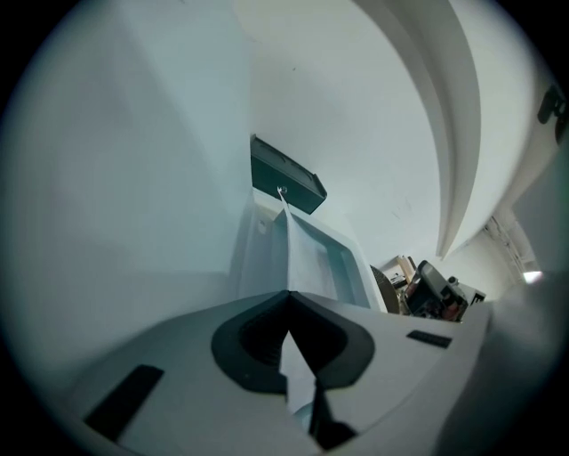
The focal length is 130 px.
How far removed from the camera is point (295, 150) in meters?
0.384

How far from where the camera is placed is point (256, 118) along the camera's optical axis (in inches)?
11.77

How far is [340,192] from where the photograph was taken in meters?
0.536

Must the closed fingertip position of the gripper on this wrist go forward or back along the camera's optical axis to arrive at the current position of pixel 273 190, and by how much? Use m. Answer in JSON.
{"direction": "forward", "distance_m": 0.215}

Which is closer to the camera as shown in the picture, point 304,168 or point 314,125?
point 314,125

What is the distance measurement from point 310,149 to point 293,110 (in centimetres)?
12.7

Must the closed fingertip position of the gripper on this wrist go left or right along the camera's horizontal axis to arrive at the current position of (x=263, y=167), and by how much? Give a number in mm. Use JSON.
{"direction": "left", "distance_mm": 55}

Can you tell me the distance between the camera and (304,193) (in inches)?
13.47

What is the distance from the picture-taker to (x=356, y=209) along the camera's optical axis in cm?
62.9

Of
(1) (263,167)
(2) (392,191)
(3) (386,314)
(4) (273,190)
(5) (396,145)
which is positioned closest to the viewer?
(3) (386,314)

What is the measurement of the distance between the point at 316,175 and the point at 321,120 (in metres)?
0.172

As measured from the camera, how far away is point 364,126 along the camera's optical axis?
32.9cm

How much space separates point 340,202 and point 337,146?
26.3 cm

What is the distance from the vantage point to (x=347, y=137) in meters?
0.360

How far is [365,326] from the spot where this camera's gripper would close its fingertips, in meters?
0.065

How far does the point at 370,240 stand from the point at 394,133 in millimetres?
746

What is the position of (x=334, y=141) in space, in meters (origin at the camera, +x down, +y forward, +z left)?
(-0.273, 0.369, -0.156)

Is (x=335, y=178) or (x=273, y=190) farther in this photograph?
(x=335, y=178)

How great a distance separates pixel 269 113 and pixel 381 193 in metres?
0.593

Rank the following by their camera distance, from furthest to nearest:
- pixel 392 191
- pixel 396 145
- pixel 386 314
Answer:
pixel 392 191, pixel 396 145, pixel 386 314

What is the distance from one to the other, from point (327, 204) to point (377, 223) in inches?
17.29

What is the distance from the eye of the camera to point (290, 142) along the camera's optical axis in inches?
14.31

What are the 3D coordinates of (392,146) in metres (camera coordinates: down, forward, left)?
(-0.304, 0.379, -0.401)

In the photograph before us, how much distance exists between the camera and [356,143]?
1.237 ft

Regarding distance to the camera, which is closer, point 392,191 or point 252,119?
point 252,119

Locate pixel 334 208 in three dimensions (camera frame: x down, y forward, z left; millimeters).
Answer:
(-88, 608, -233)

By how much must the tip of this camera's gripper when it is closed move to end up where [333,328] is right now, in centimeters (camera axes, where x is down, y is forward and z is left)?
(0.0, -5.1, -1.8)
